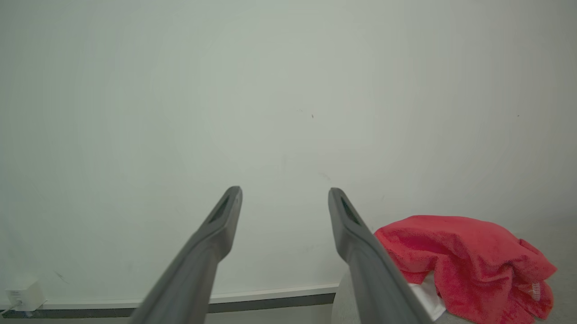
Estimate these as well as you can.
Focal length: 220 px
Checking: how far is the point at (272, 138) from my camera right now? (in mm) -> approximately 576 mm
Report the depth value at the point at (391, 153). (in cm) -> approximately 58.3 cm
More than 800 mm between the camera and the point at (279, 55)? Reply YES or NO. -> NO
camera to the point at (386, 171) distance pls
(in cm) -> approximately 59.7 cm
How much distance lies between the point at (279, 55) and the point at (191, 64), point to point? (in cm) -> approximately 21.3 cm
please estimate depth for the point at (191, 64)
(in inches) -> approximately 20.7 in
